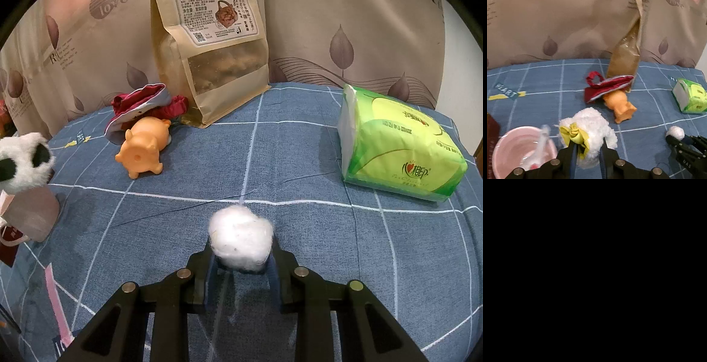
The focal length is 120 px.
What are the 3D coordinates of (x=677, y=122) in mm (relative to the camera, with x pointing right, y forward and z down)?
(222, 273, 81)

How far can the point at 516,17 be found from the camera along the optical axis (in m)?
0.275

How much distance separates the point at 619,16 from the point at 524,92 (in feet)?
1.221

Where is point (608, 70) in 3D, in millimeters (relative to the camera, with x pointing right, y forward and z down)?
(30, 308, -48)

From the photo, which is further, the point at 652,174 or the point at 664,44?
the point at 664,44

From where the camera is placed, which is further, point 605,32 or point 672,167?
point 605,32

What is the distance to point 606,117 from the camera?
266 mm

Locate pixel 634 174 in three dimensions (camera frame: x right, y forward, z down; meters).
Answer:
(0.024, 0.057, 0.049)

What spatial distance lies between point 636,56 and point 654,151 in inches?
8.22

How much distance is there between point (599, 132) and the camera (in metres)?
0.103

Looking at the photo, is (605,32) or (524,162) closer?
(524,162)

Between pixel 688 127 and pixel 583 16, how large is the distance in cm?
45.1

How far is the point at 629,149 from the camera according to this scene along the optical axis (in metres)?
0.215

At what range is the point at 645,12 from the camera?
337 mm

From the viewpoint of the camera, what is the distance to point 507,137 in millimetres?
132

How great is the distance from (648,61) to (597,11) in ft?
0.962

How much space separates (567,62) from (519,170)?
1.273 feet

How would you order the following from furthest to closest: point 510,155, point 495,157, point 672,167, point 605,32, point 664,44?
point 664,44, point 605,32, point 672,167, point 510,155, point 495,157

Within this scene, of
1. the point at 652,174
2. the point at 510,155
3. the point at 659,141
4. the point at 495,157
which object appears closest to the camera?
the point at 652,174

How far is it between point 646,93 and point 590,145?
290 mm

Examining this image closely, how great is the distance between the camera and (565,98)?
11.60 inches

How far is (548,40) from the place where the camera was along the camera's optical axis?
1.211 ft

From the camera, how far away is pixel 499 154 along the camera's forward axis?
0.112 meters
